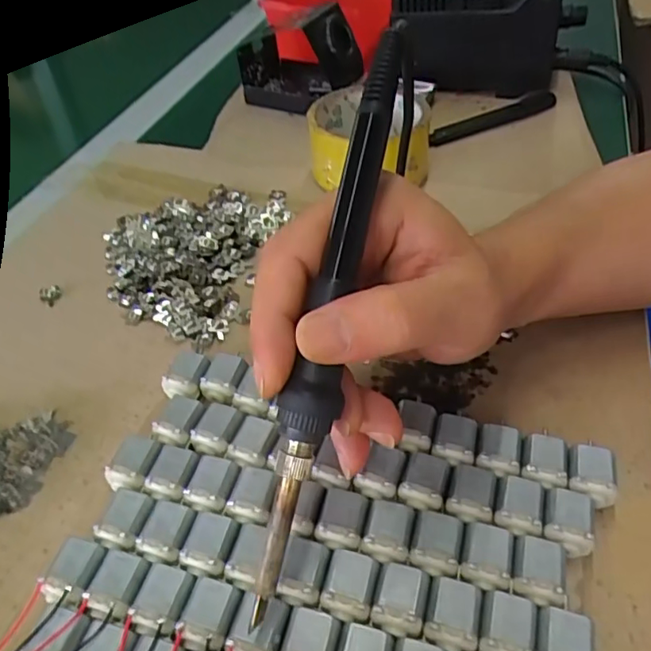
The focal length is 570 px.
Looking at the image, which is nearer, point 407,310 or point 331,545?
point 407,310

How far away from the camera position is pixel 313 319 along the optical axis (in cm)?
17.5

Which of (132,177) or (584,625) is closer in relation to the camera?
(584,625)

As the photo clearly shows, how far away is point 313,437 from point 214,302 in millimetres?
168

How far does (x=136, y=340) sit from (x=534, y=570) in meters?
0.23

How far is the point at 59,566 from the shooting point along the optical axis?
22.0cm

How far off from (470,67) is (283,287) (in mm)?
387

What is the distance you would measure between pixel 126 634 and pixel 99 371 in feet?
0.48

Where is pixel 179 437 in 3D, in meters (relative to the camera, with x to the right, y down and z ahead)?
(-0.067, 0.051, 0.261)

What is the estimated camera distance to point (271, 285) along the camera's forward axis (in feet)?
0.63

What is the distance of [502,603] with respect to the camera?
20.5cm

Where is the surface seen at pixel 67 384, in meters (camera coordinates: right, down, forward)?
(-0.138, 0.032, 0.303)

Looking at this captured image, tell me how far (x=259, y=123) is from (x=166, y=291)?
0.23 m

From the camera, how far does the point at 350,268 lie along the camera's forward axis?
0.737 feet

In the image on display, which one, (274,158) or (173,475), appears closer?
(173,475)

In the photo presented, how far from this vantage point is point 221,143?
482mm

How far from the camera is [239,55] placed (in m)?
0.48

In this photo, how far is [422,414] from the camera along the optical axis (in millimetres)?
266

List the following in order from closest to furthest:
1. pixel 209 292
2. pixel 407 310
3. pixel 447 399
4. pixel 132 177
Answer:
pixel 407 310
pixel 447 399
pixel 209 292
pixel 132 177

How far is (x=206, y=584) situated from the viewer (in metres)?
0.22

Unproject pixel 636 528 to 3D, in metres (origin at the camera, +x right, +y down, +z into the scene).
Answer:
(0.131, 0.085, 0.238)

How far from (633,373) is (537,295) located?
8.3 cm

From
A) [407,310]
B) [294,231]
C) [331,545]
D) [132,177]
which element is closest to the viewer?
[407,310]
